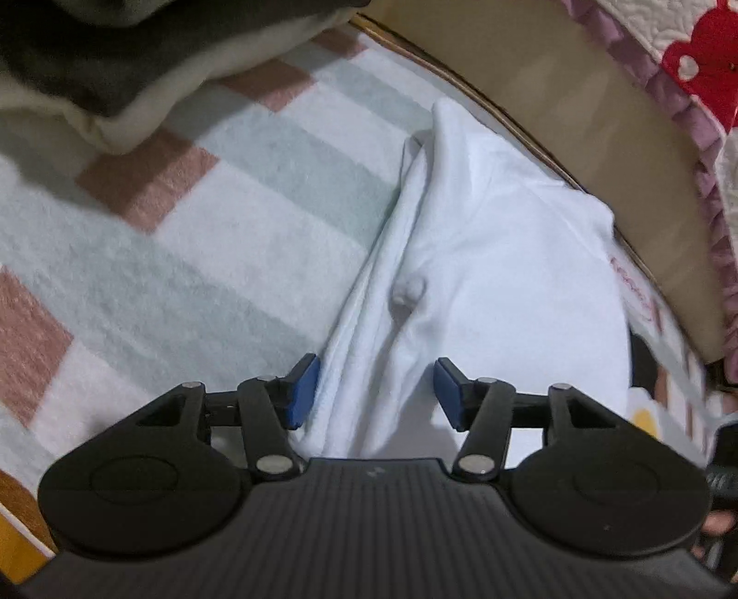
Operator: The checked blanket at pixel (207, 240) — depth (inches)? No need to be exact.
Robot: roughly 6 in
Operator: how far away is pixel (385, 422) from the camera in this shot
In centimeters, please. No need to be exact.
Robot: roughly 14 cm
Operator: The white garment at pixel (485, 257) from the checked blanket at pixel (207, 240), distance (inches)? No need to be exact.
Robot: roughly 6 in
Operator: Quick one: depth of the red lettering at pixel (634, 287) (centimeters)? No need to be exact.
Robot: roughly 41 cm
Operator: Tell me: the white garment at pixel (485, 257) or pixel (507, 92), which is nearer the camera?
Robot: the white garment at pixel (485, 257)
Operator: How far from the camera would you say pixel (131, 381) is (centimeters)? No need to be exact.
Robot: roughly 12 cm
